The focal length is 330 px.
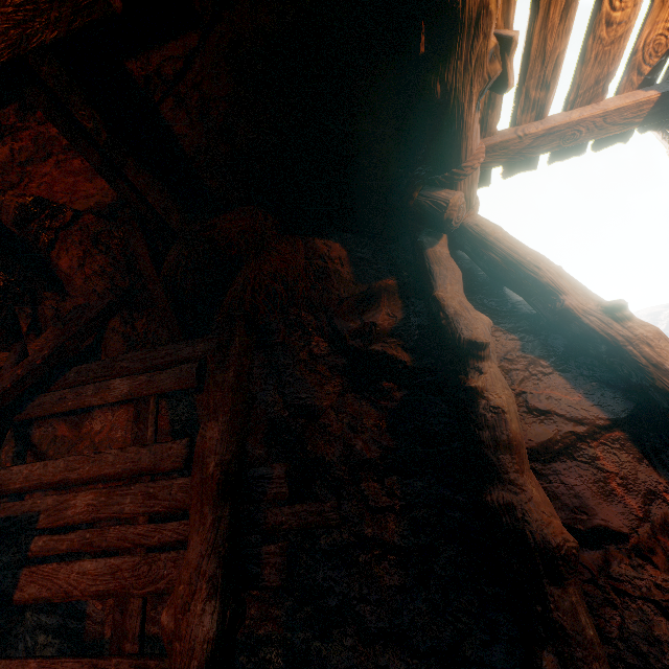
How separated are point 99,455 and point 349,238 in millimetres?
3067

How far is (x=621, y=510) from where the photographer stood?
2.11m

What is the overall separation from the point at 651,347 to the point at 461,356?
1.20 m

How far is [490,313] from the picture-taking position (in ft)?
10.2

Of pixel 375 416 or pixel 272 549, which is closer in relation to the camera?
pixel 272 549

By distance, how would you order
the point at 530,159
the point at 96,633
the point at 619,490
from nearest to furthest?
the point at 619,490
the point at 96,633
the point at 530,159

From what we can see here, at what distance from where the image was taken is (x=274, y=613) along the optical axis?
8.30 ft

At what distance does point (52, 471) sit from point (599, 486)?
429cm

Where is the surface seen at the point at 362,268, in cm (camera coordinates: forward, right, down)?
(341, 28, -68)

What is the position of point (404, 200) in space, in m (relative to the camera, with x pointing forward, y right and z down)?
(3.04, 0.63, -1.22)

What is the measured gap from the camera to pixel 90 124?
232 centimetres

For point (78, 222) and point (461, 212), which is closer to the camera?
point (461, 212)

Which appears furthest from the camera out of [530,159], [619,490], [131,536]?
[530,159]

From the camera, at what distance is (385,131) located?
2.69 m

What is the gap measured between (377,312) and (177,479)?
7.27 feet

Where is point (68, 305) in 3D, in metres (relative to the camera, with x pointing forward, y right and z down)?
(3.79, -3.01, -0.33)

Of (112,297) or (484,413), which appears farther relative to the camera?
(112,297)

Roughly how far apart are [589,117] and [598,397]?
8.07 feet

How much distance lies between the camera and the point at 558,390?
2.52 meters

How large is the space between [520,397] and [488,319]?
663mm

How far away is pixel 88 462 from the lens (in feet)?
9.49

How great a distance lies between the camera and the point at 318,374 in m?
3.23

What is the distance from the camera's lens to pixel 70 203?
310cm
